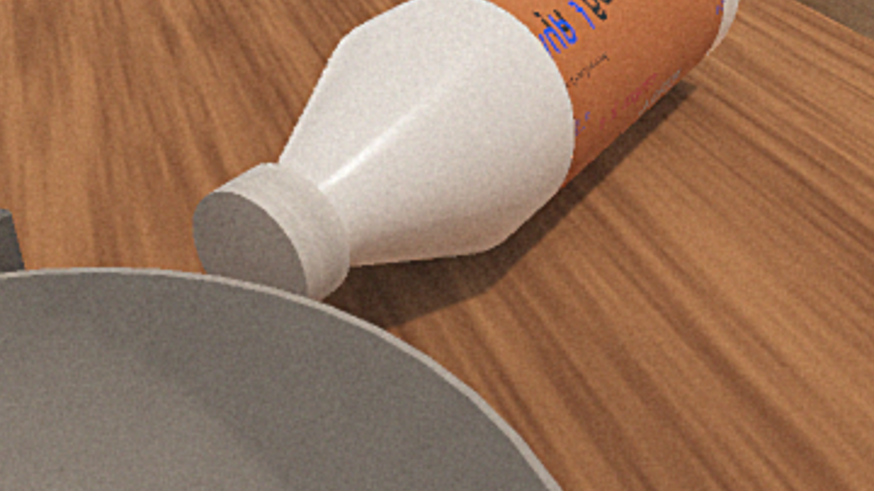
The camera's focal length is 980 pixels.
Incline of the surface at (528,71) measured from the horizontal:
48 degrees
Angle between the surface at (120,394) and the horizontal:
69 degrees
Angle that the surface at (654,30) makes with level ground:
68 degrees
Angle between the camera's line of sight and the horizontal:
35 degrees
